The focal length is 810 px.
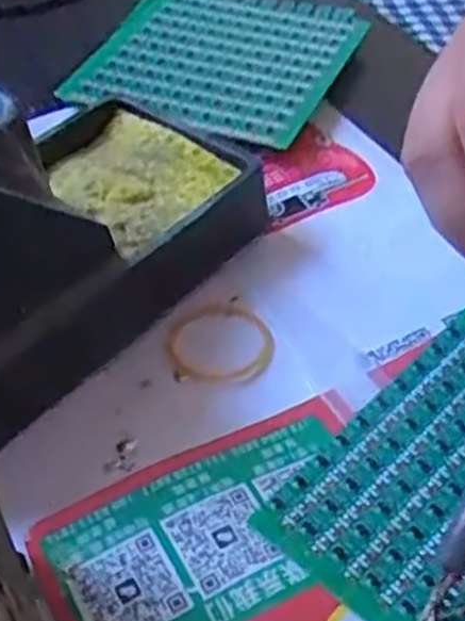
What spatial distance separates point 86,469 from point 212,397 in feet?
0.136

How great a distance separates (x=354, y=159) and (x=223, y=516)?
0.163 meters

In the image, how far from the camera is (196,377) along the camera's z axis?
0.241 meters

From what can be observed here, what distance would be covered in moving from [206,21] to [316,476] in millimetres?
237

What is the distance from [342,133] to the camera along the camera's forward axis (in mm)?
323

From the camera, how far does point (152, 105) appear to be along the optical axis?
32.7 cm

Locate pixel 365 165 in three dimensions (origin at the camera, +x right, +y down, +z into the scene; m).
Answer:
(0.049, -0.053, 0.311)

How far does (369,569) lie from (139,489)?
2.43 inches

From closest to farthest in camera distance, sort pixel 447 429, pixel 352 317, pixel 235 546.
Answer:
pixel 235 546, pixel 447 429, pixel 352 317

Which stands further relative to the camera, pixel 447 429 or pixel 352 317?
pixel 352 317

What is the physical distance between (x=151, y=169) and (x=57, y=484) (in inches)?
4.64

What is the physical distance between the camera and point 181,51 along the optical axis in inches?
13.99

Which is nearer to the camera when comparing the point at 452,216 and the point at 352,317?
the point at 452,216

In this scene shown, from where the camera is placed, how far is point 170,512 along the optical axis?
201 millimetres

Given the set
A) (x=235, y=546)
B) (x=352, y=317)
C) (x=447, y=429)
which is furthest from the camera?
(x=352, y=317)

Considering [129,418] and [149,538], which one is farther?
[129,418]

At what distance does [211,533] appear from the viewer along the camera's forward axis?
196mm

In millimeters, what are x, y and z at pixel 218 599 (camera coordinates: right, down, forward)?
(-3, 68, 185)

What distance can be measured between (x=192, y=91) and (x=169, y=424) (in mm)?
156

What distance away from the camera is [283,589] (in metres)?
0.185

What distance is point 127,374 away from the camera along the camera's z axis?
0.244 meters

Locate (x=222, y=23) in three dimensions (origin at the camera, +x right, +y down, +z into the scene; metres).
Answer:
(-0.004, -0.121, 0.370)

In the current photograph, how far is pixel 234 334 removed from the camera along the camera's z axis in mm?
252
